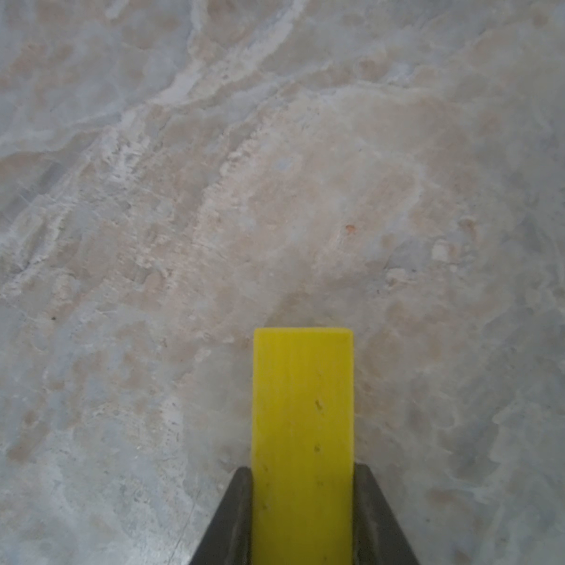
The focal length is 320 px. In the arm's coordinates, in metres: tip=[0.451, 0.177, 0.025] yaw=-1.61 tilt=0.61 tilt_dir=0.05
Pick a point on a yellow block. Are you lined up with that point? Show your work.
Yellow block: at (302, 432)
Spot straight below the gripper: (301, 480)
Gap right in the image ≈ 0.000 m
Gap up in the image ≈ 0.015 m
Image right, in the arm's axes = (cos(yaw), sin(yaw)) = (cos(-1.61), sin(-1.61)) = (-0.039, -0.999)
Image up, in the arm's axes = (-sin(yaw), cos(yaw)) = (0.999, -0.039)
Move = gap right × image right + gap up × image up = 0.000 × (-0.039, -0.999) + 0.015 × (0.999, -0.039) = (0.015, -0.001) m
Target = tip + move = (0.451, 0.177) + (0.015, -0.001) = (0.466, 0.176) m
Distance to move = √(0.015² + (-0.001)²) = 0.015 m
Lined up (within 0.02 m)? 0.015 < 0.02, so yes
